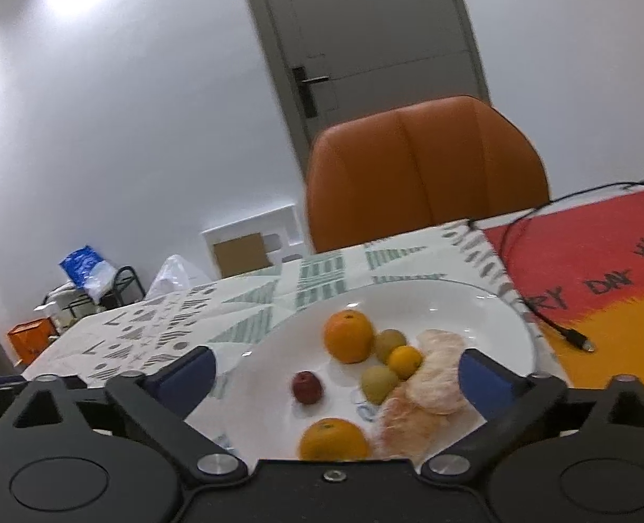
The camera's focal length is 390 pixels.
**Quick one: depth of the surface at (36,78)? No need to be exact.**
1.54 meters

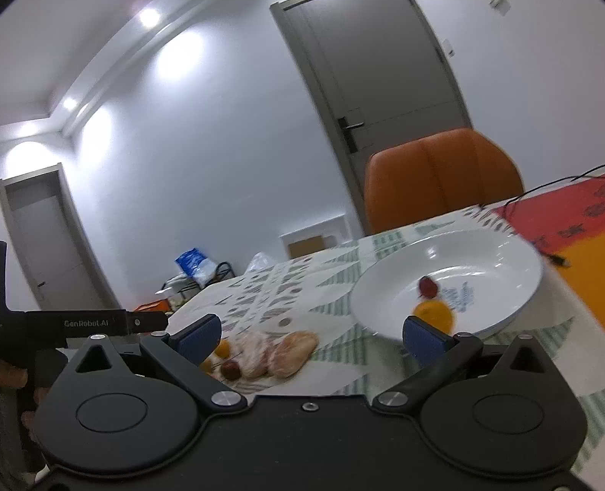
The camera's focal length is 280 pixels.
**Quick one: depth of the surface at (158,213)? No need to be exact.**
2.11 meters

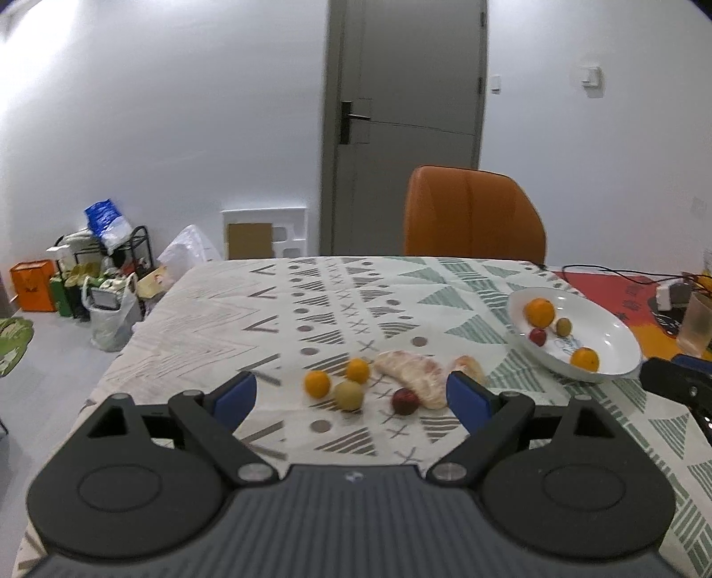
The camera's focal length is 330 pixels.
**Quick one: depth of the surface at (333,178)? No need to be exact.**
1.66 meters

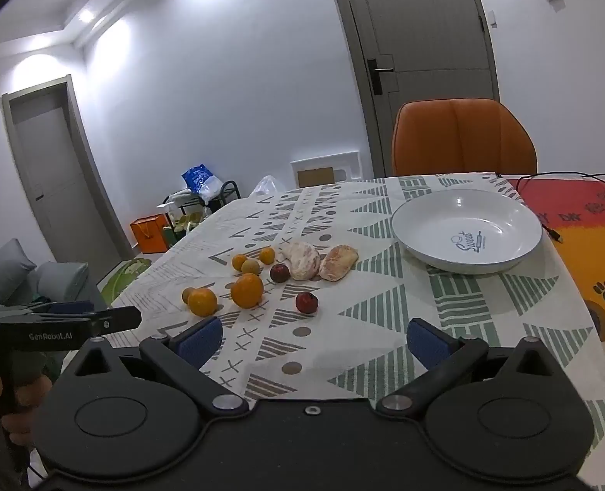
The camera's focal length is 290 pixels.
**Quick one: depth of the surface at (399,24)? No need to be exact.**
1.27 meters

